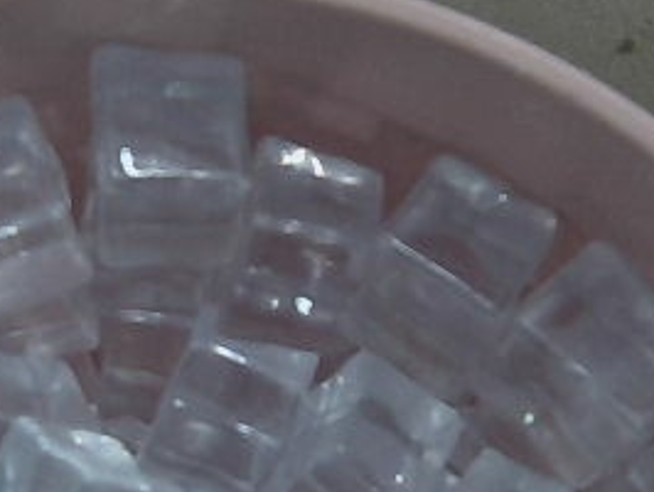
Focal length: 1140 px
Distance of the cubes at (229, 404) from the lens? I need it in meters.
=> 0.17 m.
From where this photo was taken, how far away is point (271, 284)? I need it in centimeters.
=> 17 cm.
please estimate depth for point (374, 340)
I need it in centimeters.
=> 17 cm.
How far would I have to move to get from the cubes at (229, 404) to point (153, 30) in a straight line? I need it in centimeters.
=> 6 cm.
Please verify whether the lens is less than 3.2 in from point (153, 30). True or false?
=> False.
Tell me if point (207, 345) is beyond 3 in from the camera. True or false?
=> True.
